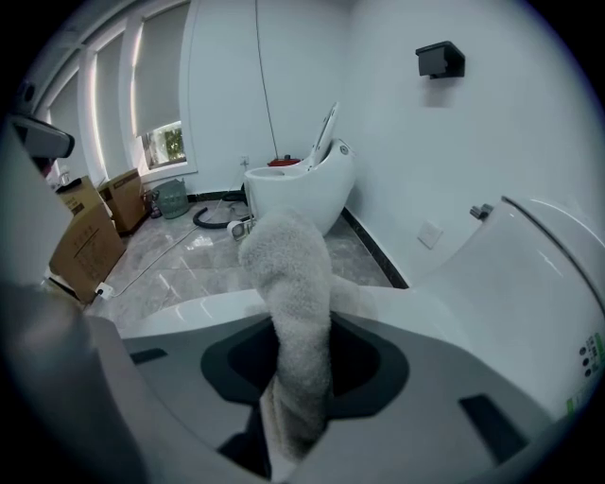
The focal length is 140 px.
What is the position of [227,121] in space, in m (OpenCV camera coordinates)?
(-0.717, -1.120, 0.989)

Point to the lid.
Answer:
[444,313]

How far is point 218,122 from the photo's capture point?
97.6 cm

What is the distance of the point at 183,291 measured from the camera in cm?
57.5

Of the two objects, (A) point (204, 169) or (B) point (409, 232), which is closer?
(B) point (409, 232)

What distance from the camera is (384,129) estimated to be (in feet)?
2.060

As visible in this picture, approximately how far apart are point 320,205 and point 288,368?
2.457ft

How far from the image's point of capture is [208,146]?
1085 mm

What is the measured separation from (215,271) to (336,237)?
798mm

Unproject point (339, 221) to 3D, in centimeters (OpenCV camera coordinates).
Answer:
(29.4, -17.4, 117.5)

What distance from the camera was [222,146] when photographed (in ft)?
3.663

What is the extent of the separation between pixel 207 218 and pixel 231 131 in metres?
0.849

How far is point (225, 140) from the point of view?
1.091 meters

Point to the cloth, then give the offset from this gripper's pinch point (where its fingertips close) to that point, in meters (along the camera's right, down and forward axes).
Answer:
[295, 313], offset (0.001, -0.010, -0.026)

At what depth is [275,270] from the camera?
0.085m

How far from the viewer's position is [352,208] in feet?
3.649

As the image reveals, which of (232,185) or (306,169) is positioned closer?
(306,169)

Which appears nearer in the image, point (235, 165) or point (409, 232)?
point (409, 232)

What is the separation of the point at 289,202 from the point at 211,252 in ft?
1.906
